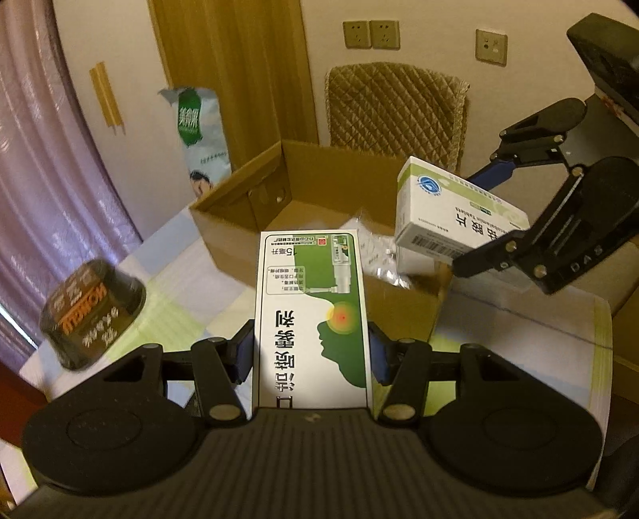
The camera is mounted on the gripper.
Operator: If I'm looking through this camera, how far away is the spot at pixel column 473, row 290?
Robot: About 37.0 cm.
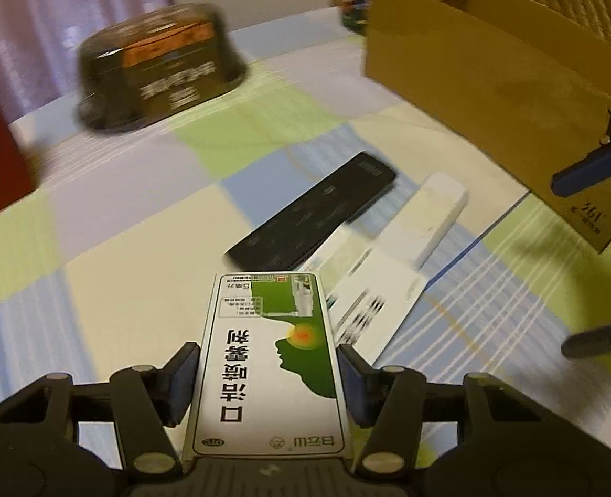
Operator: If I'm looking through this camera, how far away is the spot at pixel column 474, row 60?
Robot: About 30.3 cm.
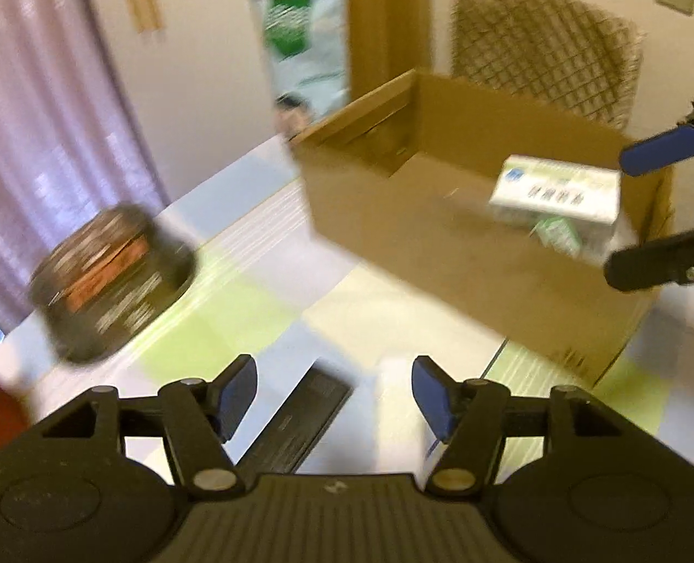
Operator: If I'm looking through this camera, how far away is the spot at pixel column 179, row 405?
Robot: About 9.0 cm.
